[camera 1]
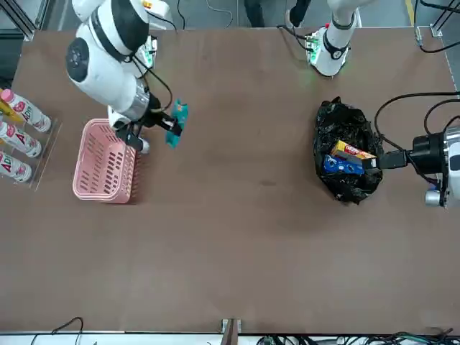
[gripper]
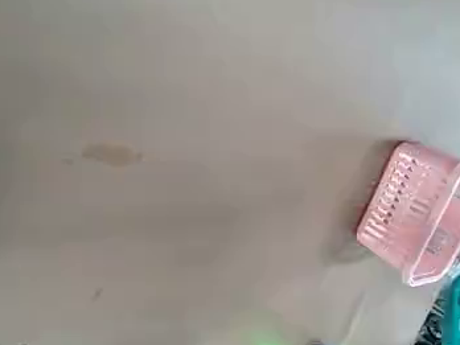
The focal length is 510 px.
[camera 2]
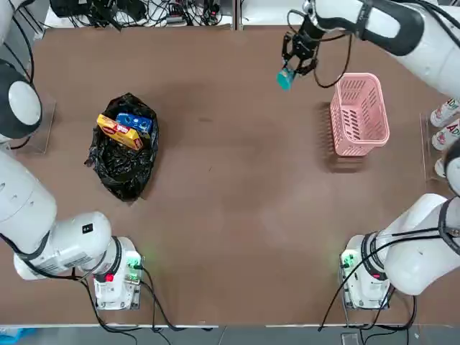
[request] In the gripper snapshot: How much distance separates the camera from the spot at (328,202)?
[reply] 97.0 cm
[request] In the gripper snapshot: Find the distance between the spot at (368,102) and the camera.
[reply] 91.1 cm
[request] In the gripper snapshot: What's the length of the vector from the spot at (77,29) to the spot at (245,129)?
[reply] 29.6 cm
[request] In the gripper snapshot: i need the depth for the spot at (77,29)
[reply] 50.6 cm
